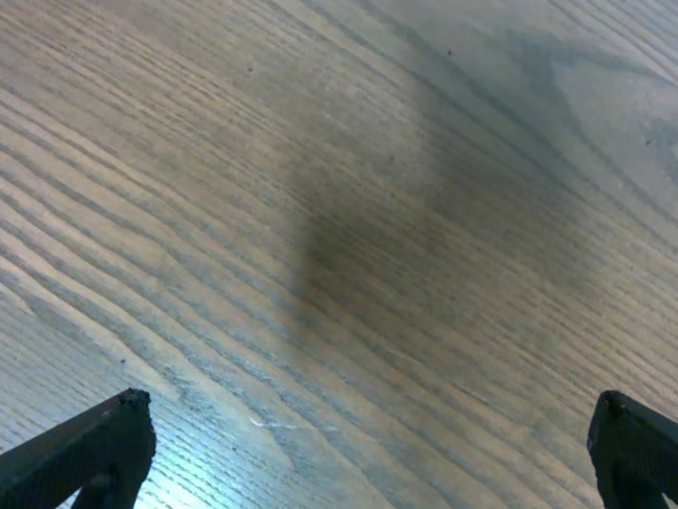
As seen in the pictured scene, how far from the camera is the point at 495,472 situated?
21.5 centimetres

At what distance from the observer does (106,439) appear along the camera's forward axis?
0.270ft

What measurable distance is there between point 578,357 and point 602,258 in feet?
0.181

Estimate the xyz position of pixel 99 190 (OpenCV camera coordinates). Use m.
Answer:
(-0.115, -0.031, 0.228)

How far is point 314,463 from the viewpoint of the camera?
210 mm

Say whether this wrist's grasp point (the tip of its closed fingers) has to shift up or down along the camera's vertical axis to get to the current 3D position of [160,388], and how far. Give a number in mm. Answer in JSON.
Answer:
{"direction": "down", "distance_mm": 27}

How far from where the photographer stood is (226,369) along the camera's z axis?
21.6 centimetres

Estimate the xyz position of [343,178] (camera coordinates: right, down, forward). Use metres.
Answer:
(0.003, -0.039, 0.237)

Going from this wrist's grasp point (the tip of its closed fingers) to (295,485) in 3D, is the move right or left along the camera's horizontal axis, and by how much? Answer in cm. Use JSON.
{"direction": "left", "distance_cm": 2.4}

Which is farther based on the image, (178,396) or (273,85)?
(273,85)

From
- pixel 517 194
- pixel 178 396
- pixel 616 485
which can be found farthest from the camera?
pixel 517 194

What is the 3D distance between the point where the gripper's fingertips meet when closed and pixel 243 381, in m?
0.132

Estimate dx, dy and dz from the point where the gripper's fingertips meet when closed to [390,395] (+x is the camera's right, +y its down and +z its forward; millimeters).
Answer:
(20, 33, 123)

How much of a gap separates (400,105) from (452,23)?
62 millimetres

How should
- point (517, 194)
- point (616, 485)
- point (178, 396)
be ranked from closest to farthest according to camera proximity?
point (616, 485)
point (178, 396)
point (517, 194)

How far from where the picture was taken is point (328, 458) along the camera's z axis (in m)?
0.211

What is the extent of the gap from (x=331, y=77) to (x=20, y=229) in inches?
6.66

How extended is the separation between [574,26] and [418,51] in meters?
0.098

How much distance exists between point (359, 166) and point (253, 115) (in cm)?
6.1

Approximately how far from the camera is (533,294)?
9.13 inches

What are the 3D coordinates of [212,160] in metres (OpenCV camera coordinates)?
(-0.063, -0.047, 0.234)

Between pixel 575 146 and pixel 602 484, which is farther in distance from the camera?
pixel 575 146

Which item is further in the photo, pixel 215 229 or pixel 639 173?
pixel 639 173

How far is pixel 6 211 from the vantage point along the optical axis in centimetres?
22.3

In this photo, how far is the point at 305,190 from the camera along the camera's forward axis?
0.234 metres

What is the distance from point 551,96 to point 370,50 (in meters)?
0.106

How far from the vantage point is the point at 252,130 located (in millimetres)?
238
